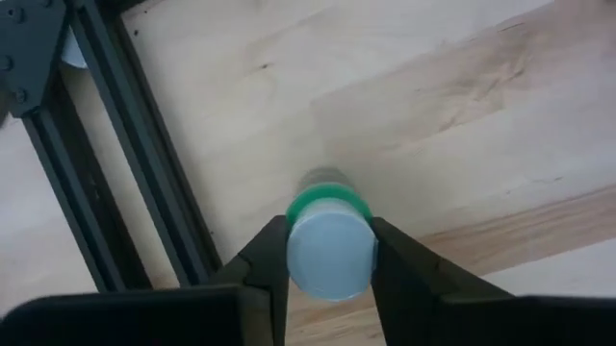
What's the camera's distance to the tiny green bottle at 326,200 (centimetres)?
It's 10.3 centimetres away.

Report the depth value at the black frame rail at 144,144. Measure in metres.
It's about 0.181 metres away.

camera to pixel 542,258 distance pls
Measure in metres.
0.172 metres, roughly.

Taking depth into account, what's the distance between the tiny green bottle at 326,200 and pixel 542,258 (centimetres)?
That's roughly 14.7 centimetres.

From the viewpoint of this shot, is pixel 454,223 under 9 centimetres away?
no

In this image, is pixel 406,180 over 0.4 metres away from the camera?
no

